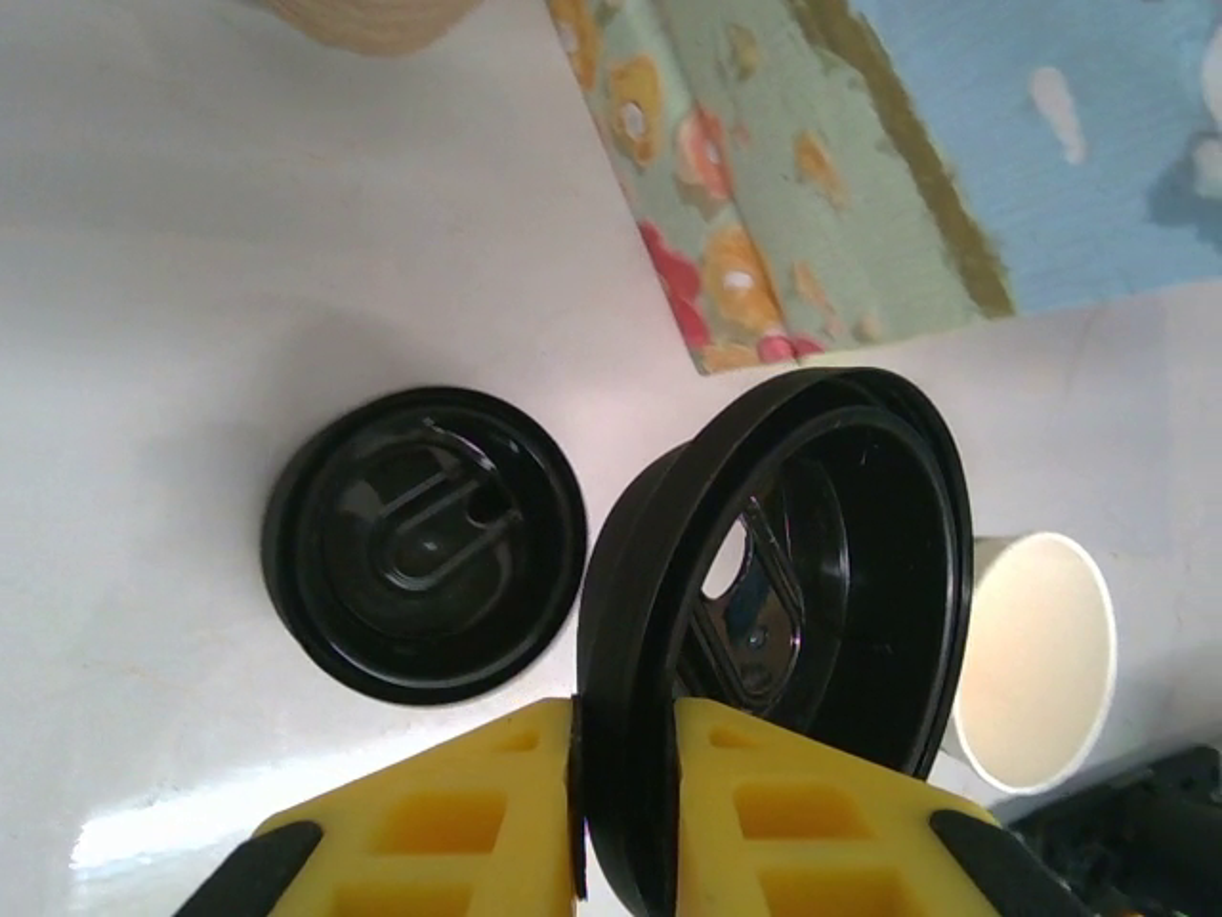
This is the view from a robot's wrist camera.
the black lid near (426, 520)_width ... 8.8 cm
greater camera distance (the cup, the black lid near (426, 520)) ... the cup
